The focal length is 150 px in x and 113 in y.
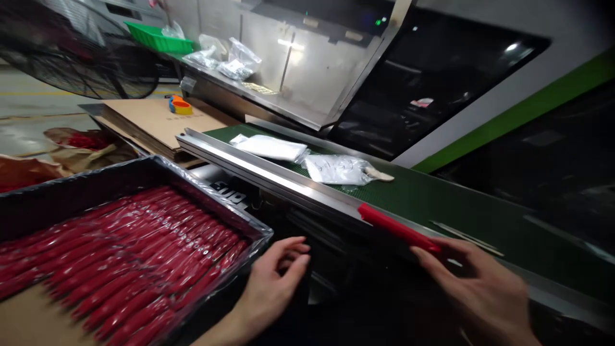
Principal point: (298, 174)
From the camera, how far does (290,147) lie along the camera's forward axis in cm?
55.6

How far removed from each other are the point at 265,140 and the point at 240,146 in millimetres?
104

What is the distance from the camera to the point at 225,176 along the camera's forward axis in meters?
0.69

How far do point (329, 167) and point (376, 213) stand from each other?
11.98 inches

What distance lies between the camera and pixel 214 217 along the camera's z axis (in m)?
0.54

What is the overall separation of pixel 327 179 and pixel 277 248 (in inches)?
11.76

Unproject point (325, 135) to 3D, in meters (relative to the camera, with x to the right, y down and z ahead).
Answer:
(0.124, -0.239, 0.712)

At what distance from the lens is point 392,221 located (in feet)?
0.75

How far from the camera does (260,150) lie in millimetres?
509

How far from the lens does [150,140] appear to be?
0.66 m

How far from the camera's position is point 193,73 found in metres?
0.93

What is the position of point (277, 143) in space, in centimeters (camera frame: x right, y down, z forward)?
(-7.9, -15.2, 56.7)

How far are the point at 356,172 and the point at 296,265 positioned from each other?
0.39 metres

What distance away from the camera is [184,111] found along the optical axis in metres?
0.79

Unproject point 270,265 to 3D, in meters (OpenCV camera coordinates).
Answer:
(-0.037, 0.163, 0.205)

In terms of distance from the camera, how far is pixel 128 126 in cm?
70.3

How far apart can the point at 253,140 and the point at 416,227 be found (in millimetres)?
572

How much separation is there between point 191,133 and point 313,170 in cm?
47.8
